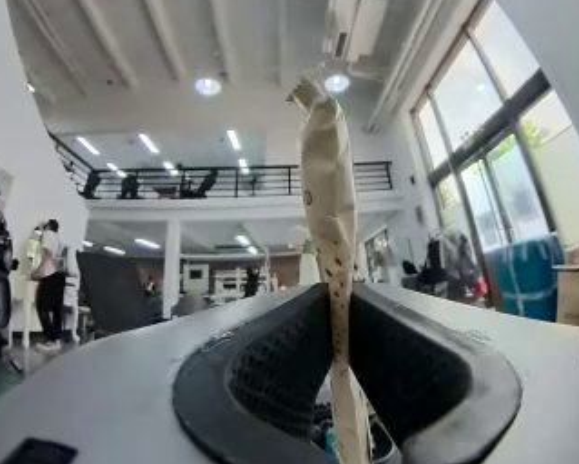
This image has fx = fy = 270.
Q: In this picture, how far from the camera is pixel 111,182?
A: 641.0 cm
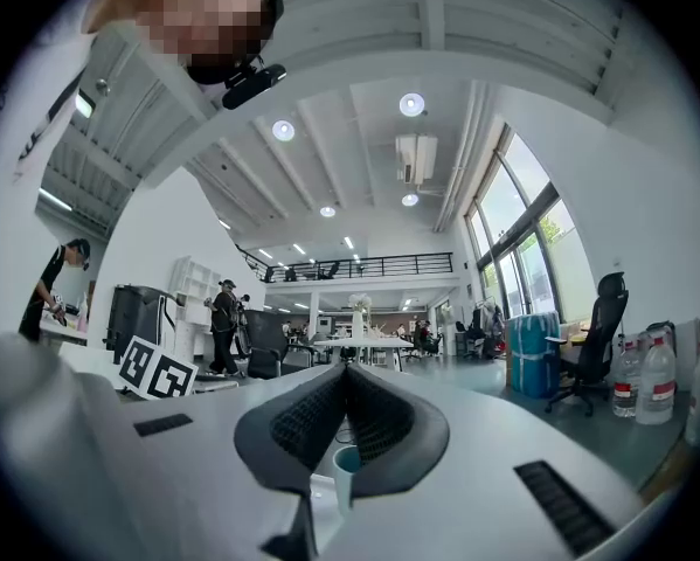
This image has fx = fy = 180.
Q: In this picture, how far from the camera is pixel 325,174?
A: 543.5 cm
